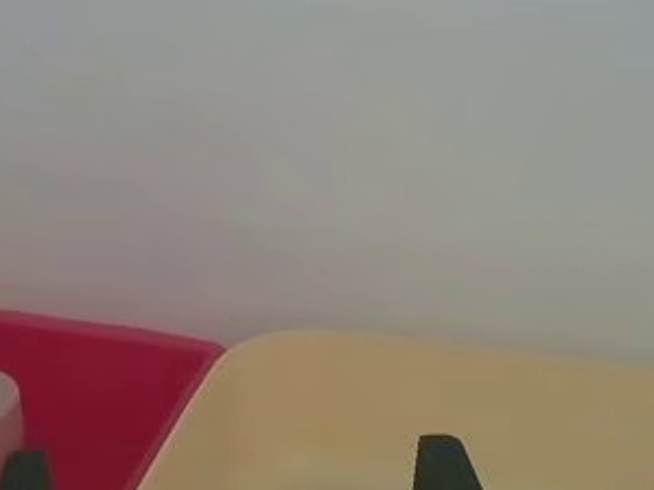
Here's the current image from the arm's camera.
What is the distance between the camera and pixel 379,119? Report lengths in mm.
430
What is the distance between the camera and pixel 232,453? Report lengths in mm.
418
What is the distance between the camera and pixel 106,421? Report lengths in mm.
441
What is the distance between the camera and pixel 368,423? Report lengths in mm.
452
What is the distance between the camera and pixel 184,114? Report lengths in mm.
446
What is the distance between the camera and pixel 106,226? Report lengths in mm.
479
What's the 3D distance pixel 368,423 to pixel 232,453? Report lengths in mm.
76
